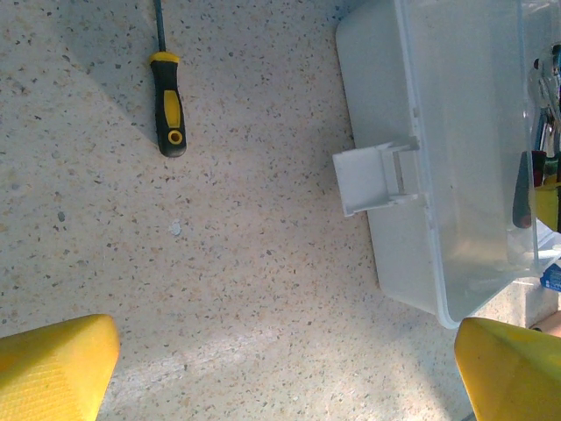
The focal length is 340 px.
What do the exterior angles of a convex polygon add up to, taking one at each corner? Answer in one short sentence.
They always add up to 360 degrees.

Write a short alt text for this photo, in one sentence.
A gripper with yellow fingertips faces a speckled surface with a screwdriver and a clear plastic bin.

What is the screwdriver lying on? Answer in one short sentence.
The screwdriver is lying on a speckled, pale surface.

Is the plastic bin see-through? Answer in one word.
Yes

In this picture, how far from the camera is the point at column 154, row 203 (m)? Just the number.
0.213

